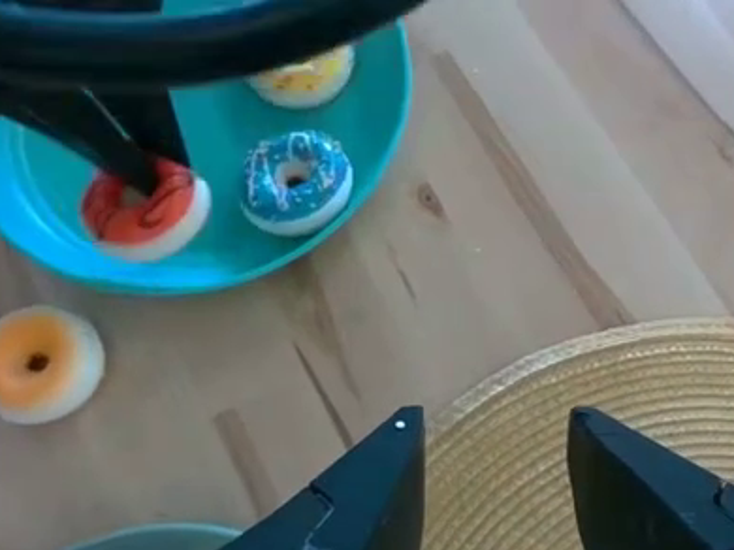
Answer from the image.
**Question:** Which is in closer range of the fingertips, the teal plate seen at (25, 177) or the donut seen at (36, 351)?
**Answer:** The donut

